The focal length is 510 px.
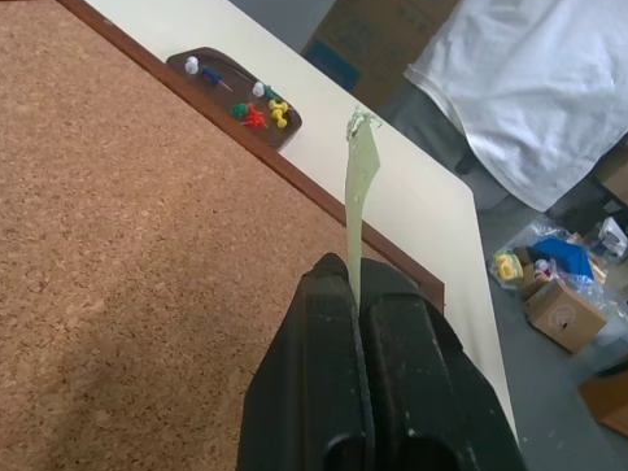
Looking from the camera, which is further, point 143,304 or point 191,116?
point 191,116

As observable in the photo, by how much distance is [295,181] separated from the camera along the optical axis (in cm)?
29.6

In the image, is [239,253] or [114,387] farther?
[239,253]

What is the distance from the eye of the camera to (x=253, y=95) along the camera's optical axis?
357 mm

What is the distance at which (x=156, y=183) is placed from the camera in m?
0.219

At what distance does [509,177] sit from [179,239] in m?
0.668

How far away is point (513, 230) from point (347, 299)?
0.875 metres

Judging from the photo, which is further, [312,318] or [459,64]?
[459,64]

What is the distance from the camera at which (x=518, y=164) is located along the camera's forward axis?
755 mm

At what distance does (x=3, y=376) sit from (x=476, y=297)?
0.325 meters

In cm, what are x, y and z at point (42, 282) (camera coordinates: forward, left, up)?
(15.1, 8.2, -1.4)

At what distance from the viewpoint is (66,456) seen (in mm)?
123

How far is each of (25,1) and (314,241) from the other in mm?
195

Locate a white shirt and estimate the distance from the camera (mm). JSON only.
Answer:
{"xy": [567, 48], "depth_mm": 662}

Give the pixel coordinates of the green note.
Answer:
[361,199]

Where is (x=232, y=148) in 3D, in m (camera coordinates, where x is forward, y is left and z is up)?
(0.283, 0.045, 0.048)

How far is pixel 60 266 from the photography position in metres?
0.159

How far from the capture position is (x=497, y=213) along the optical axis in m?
0.851

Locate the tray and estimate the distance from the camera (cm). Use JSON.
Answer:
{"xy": [232, 94], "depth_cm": 33.5}

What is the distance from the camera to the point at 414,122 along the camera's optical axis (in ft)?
2.552
